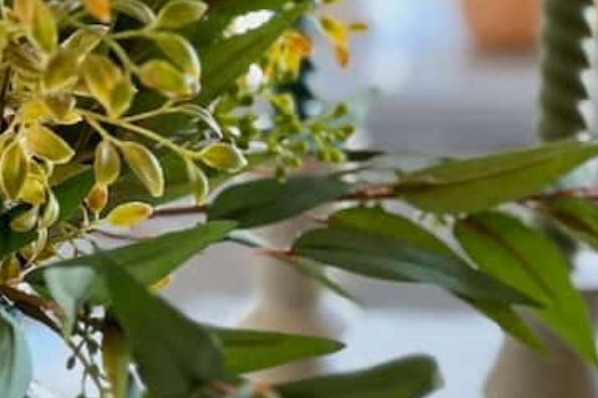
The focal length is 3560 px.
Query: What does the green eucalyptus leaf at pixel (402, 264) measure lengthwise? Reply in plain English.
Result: The length of the green eucalyptus leaf at pixel (402, 264) is about 0.09 m.
